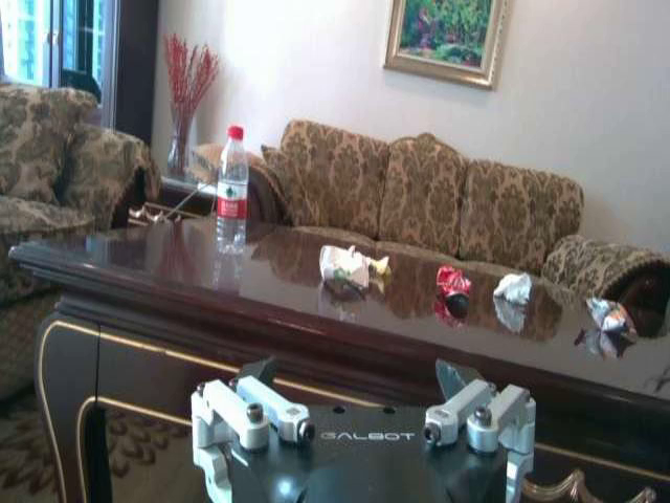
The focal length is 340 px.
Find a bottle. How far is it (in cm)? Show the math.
Pixel: (233, 173)
Opposite edges: (218, 189), (246, 190)
Size in pixels = sqrt((246 - 218)^2 + (190 - 189)^2) = 28 px
True size ≈ 6.0 cm
Depth = focal length * true size / size in pixels = 340 * 6.0 / 28 = 72.9 cm
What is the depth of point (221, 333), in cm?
55.6
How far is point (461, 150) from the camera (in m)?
2.527
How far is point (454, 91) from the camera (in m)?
2.500
